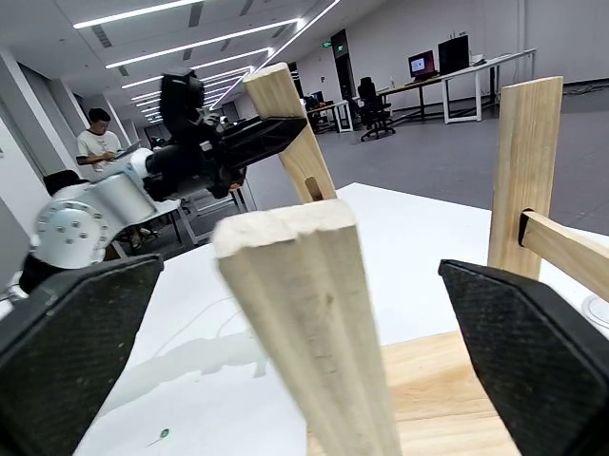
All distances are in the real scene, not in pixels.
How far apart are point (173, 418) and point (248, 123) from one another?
0.32 meters

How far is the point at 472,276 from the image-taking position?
3.22 inches

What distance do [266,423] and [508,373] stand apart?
0.28 meters

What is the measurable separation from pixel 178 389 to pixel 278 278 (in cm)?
35.7

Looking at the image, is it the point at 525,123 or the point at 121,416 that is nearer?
the point at 525,123

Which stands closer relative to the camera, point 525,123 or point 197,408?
point 525,123

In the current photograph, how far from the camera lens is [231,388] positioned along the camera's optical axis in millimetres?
336

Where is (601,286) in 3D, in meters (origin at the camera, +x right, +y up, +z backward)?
(0.148, -0.021, -0.142)

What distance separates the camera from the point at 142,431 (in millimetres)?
315

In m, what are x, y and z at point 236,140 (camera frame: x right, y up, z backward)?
(-0.060, 0.094, -0.257)

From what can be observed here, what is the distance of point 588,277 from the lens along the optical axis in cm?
14.7

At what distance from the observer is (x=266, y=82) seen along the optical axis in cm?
23.5

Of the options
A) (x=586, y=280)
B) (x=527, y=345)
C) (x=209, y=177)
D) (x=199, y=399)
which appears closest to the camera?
(x=527, y=345)

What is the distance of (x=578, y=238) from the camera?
15.3cm

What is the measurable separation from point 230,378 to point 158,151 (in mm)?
266

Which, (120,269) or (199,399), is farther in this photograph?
(199,399)

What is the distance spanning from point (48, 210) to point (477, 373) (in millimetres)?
353

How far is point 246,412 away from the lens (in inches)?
11.92

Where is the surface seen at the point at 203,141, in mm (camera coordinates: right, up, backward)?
(-89, 93, -257)

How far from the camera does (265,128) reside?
251 mm

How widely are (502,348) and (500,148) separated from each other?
0.565 feet

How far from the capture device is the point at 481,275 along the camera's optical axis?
0.256 feet

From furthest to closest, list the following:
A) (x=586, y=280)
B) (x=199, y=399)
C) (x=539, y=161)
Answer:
(x=199, y=399) > (x=539, y=161) > (x=586, y=280)
